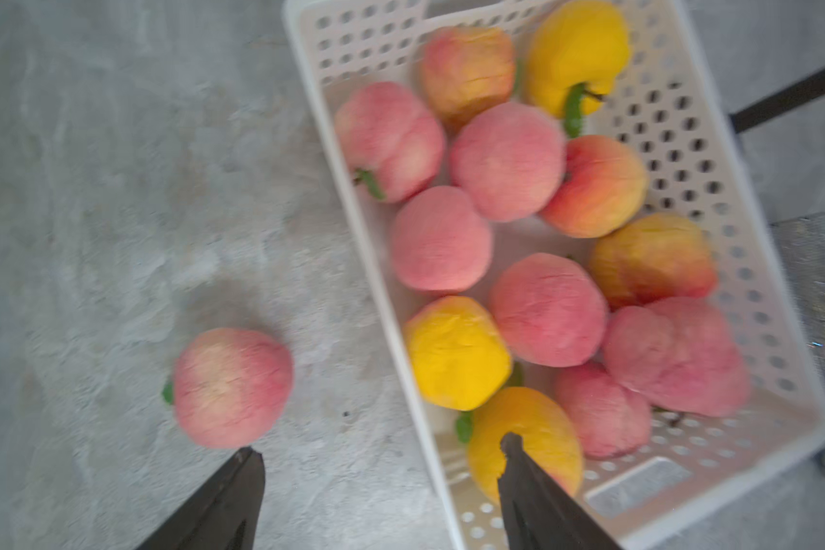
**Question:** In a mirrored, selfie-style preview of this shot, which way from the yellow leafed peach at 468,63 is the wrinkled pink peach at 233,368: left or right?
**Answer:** right

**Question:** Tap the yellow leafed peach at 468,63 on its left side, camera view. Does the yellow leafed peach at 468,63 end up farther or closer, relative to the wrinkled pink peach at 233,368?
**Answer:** farther

